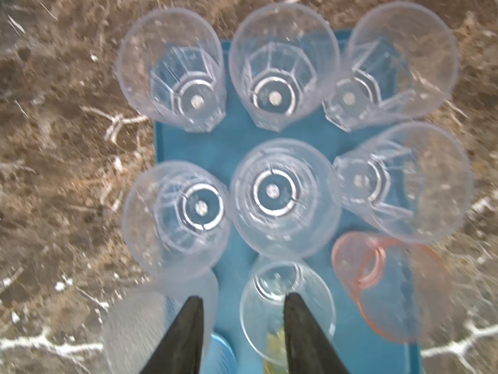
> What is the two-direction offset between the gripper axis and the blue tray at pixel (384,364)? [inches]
Right: 6 in; down: 8 in
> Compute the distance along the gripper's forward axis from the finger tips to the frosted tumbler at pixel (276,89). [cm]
22 cm
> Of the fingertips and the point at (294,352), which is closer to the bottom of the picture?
The point at (294,352)
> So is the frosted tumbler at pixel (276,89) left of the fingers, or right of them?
Right
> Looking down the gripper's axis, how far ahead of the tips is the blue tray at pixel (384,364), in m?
0.09 m
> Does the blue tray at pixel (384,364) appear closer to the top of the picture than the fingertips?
No
